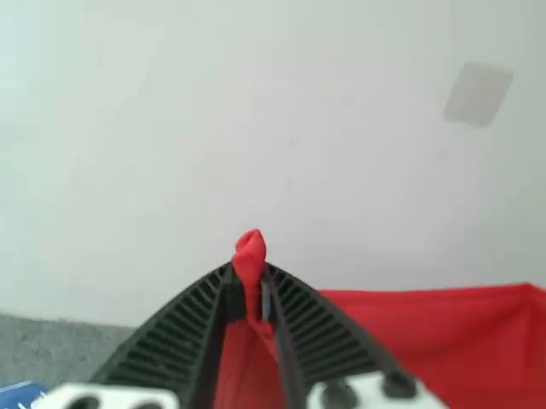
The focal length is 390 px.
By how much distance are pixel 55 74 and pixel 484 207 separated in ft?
1.74

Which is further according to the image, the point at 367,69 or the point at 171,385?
the point at 367,69

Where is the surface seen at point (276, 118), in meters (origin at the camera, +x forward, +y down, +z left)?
(0.443, -0.096, -0.012)

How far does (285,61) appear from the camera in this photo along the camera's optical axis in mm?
411

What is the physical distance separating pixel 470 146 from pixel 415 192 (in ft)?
0.26

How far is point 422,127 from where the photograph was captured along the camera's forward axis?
17.05 inches

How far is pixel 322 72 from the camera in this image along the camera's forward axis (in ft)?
1.35

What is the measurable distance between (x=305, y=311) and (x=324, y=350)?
0.02m

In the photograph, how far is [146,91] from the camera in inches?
17.50

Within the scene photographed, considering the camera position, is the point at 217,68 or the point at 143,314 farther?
the point at 143,314

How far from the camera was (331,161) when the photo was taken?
46.3 cm

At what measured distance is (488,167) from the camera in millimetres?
448

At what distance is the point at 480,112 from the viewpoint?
419 mm

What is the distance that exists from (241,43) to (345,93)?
0.12 metres

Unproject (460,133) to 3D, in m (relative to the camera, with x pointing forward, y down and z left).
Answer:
(0.433, -0.077, -0.215)

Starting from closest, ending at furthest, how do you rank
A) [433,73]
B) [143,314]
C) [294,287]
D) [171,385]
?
[171,385] → [294,287] → [433,73] → [143,314]

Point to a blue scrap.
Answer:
[16,394]

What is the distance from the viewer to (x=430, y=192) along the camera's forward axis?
47.2 cm
